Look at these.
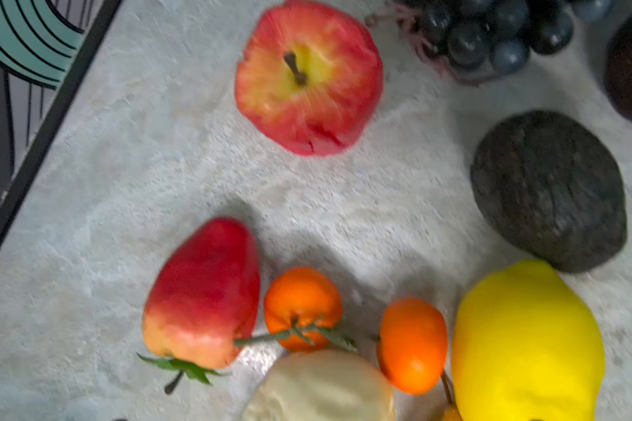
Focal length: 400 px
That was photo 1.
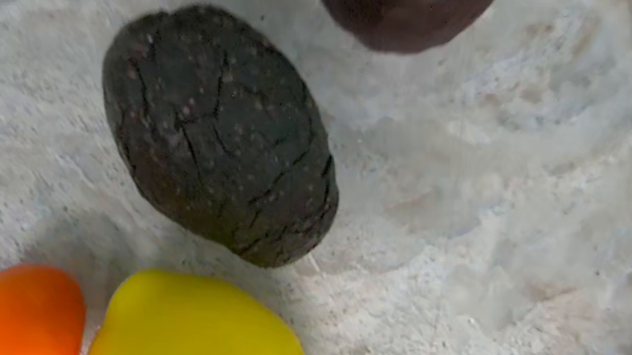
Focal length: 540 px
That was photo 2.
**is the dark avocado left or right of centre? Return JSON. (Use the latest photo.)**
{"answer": "left"}

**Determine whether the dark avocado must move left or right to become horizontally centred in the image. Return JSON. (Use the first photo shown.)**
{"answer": "left"}

